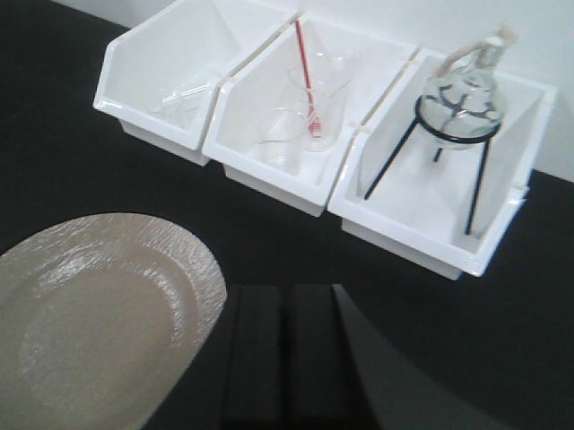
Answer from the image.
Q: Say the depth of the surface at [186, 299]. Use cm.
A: 37.3 cm.
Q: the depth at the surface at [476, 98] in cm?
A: 40.1 cm.
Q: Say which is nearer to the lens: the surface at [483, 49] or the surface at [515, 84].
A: The surface at [483, 49].
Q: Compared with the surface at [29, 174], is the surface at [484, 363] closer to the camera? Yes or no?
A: Yes.
